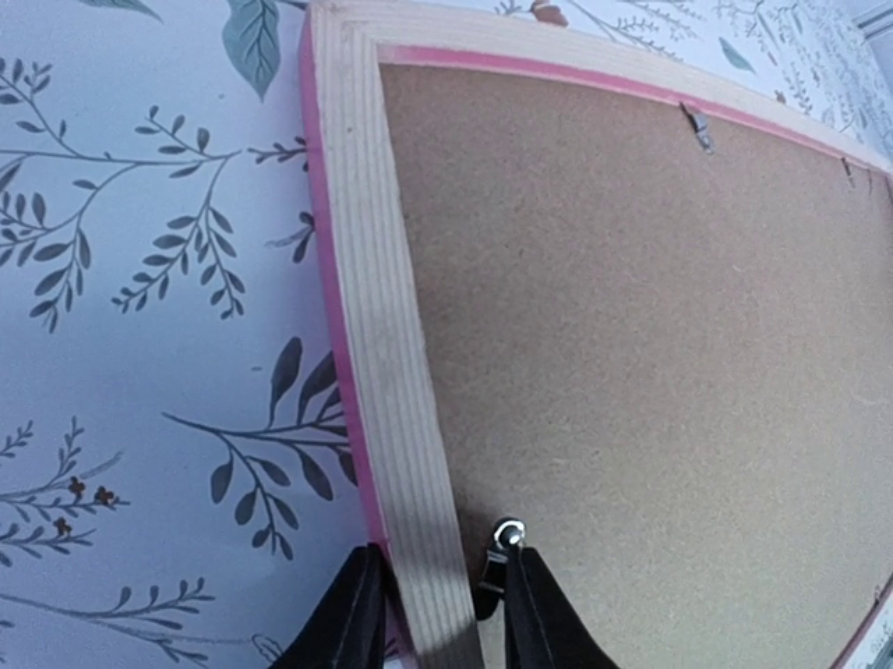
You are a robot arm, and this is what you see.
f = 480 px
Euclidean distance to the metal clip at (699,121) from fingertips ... 16.6 cm
